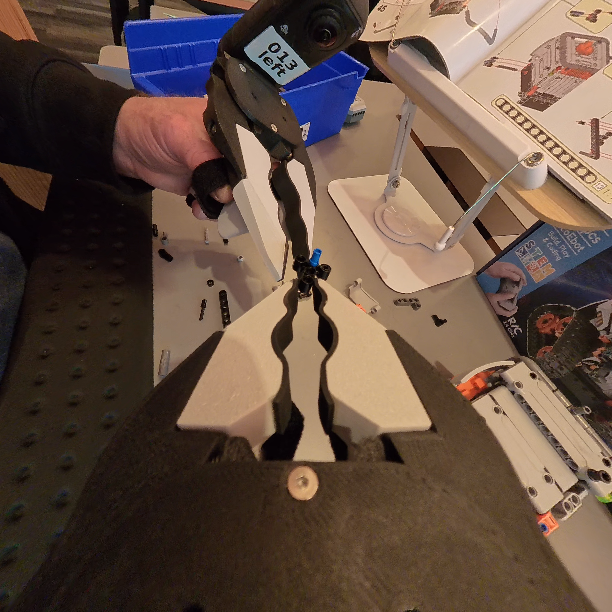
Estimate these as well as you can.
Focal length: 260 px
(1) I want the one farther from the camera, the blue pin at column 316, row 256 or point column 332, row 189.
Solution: point column 332, row 189
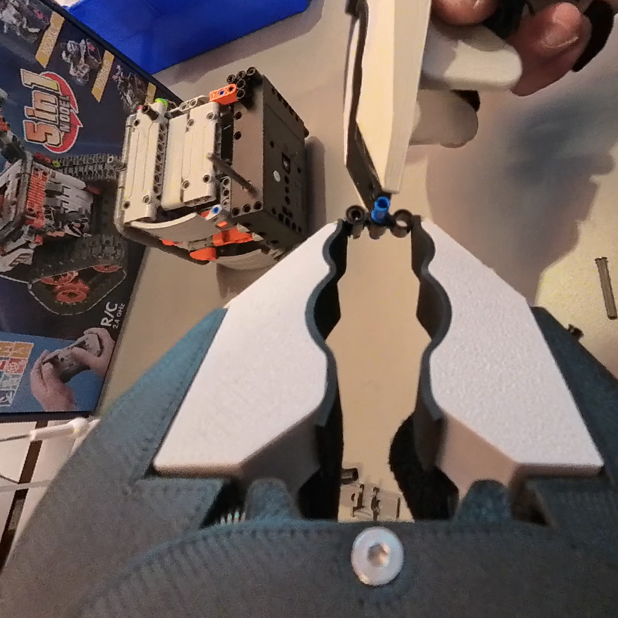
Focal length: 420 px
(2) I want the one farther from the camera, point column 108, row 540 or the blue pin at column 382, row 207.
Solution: the blue pin at column 382, row 207
